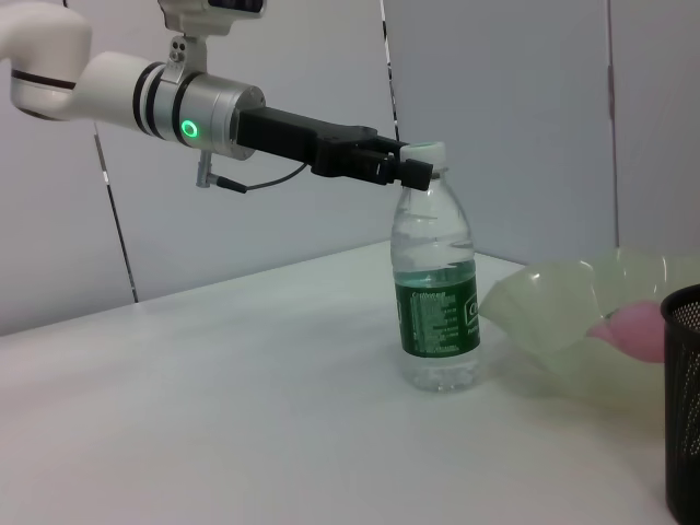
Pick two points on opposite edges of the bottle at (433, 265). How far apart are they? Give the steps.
Actual size ≈ 17.8 cm
Edge pixels: (423, 145), (444, 391)
Apparent size = √((444 - 423)² + (391 - 145)²) = 247 px
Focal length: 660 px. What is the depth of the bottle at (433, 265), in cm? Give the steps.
Depth = focal length × actual size / apparent size = 660 × 17.8 / 247 = 47.6 cm
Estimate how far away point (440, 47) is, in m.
0.81
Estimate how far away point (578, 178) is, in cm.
66.3
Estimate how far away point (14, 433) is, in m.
0.52
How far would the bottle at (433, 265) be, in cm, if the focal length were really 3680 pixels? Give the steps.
Depth = focal length × actual size / apparent size = 3680 × 17.8 / 247 = 265.2 cm
